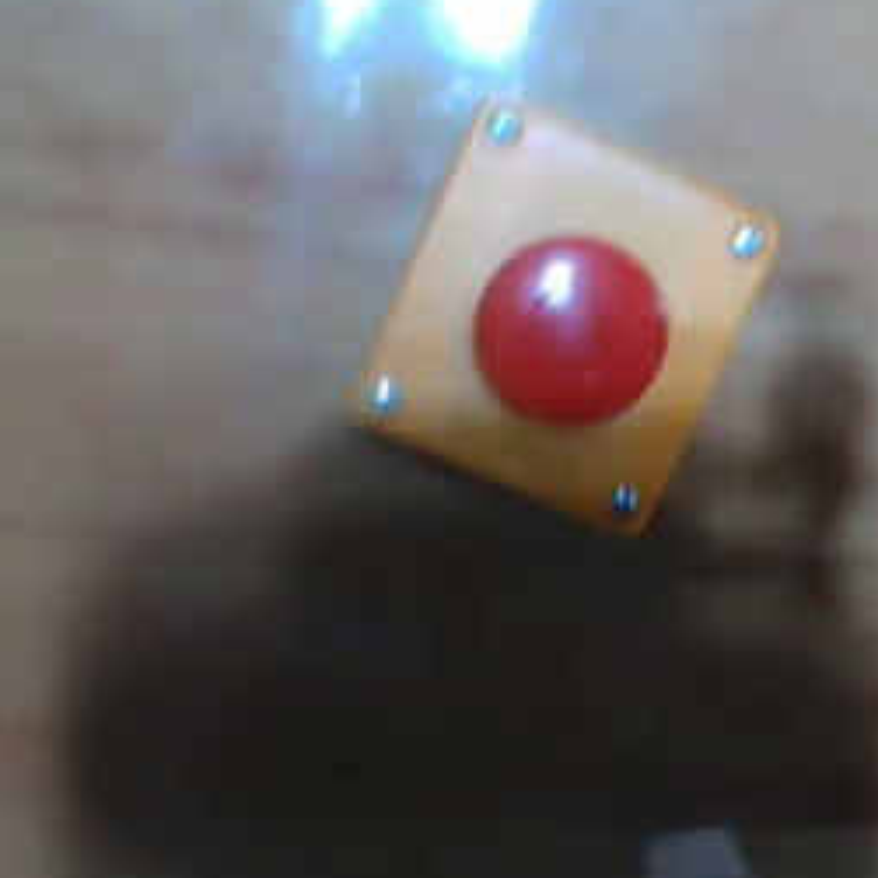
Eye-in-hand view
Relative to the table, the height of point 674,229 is 2.5 inches.
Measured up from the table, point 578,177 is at 2.5 inches.
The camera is 15.9 inches above the table.
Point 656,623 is 0.0 inches above the table.
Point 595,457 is 2.7 inches above the table.
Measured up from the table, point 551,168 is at 2.5 inches.
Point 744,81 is 0.0 inches above the table.
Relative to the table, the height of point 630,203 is 2.5 inches.
